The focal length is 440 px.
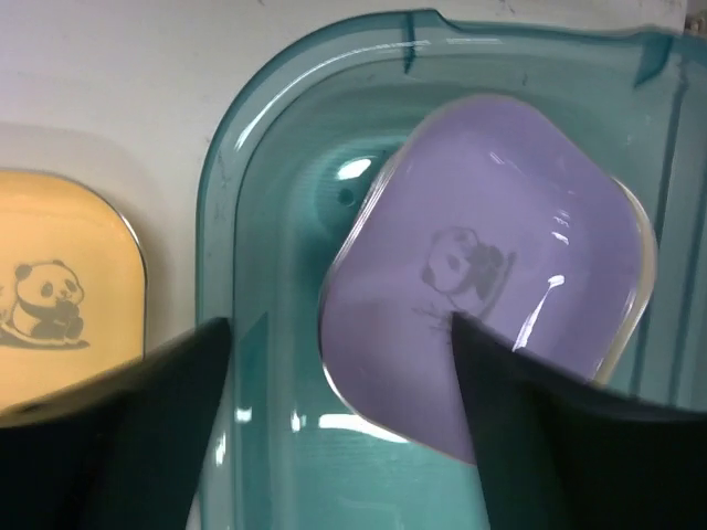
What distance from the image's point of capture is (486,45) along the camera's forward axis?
165mm

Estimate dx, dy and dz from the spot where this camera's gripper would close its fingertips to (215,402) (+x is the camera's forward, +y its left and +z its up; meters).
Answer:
(-0.022, 0.036, -0.020)

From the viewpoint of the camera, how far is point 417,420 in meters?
0.21

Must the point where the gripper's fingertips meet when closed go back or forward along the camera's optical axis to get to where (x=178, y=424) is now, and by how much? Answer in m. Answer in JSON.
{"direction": "back", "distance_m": 0.049}

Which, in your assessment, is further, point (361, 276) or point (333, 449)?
point (333, 449)

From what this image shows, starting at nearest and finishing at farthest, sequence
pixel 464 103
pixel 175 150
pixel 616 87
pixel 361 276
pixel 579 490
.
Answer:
pixel 579 490, pixel 464 103, pixel 361 276, pixel 175 150, pixel 616 87

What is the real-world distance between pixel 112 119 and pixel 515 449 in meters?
0.24

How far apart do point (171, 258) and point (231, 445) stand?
114 millimetres

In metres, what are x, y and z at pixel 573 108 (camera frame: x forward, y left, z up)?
(0.250, -0.126, 0.092)

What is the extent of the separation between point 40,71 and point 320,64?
0.16 metres

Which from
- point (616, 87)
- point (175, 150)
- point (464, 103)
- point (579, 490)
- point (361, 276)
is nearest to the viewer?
point (579, 490)

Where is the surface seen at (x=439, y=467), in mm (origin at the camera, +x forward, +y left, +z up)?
(274, -53, -126)

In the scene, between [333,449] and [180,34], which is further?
[333,449]

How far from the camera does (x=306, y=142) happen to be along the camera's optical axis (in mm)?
234

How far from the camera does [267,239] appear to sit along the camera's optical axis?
239 mm

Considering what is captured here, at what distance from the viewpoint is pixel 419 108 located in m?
0.24

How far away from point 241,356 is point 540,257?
0.17 metres

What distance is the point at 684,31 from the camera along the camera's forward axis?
253 mm

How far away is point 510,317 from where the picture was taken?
231 millimetres

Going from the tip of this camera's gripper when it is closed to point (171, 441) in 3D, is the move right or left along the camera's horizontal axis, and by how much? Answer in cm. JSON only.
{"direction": "left", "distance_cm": 3.6}

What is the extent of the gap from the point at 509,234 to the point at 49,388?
0.852ft

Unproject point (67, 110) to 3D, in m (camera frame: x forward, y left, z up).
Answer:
(0.219, 0.146, 0.080)

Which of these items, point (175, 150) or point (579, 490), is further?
point (175, 150)

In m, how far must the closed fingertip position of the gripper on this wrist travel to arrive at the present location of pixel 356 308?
0.06

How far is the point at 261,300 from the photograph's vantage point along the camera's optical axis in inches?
9.61

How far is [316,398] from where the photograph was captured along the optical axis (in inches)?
10.12

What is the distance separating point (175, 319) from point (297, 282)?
0.07 meters
